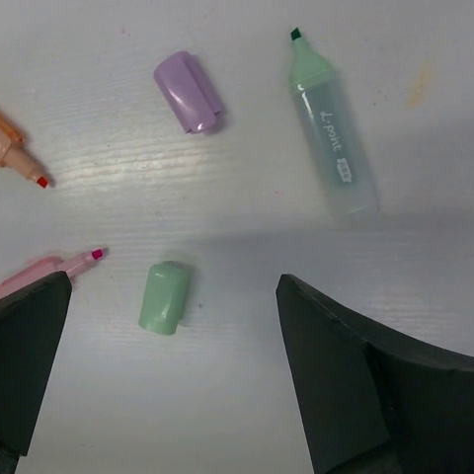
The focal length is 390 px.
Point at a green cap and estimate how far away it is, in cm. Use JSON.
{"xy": [164, 298], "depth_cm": 23.0}
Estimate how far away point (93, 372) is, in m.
0.264
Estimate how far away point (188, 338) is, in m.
0.246
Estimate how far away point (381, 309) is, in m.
0.219
